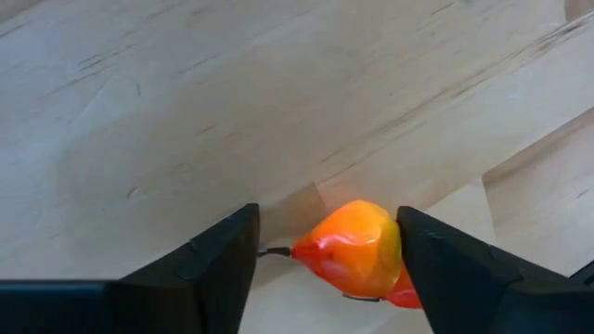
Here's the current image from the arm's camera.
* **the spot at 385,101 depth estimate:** 11.0 cm
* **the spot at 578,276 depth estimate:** 17.3 cm
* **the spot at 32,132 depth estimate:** 8.3 cm
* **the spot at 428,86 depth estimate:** 11.4 cm
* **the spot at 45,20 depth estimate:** 7.8 cm
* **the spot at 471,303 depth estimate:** 6.6 cm
